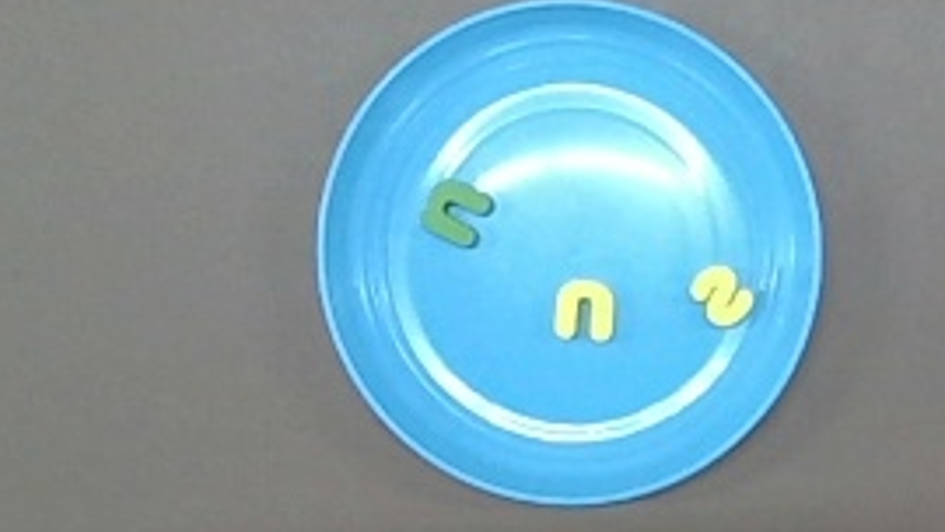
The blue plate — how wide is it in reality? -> 200 millimetres
